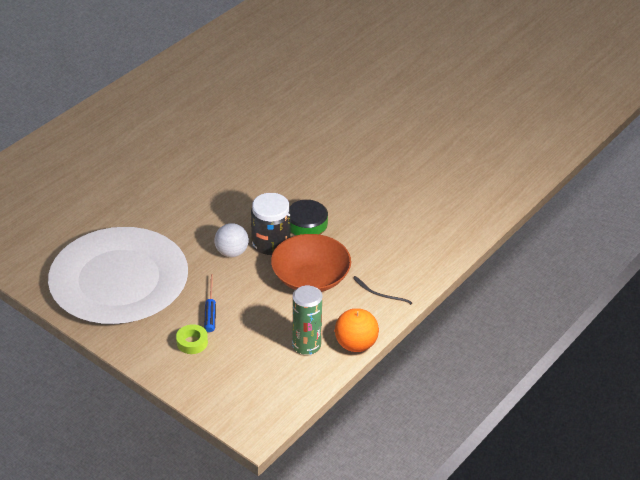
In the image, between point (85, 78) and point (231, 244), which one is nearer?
point (231, 244)

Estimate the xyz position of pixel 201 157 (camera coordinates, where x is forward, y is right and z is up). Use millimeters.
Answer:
(2782, -255, 177)

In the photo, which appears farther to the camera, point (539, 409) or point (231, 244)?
point (231, 244)

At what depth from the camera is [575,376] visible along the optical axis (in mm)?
2198

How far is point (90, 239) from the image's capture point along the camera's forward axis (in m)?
2.57

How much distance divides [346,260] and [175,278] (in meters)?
0.33

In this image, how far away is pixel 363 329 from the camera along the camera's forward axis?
2.33 metres

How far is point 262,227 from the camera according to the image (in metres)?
2.51

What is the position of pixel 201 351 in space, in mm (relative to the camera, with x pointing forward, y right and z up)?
(2369, -217, -204)

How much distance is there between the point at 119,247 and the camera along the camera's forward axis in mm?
2562

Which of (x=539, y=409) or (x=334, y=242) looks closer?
(x=539, y=409)

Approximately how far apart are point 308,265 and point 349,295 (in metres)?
0.11

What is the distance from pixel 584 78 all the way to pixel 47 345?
5.224ft

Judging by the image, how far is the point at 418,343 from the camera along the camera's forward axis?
139.66 inches

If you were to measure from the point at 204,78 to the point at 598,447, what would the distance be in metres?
1.21

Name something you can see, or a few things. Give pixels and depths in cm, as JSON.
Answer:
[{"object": "jar", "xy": [270, 222], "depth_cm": 249.9}, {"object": "can", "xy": [308, 217], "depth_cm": 259.3}]

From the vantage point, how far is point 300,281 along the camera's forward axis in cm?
250.2

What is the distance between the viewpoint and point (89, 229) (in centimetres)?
260.8
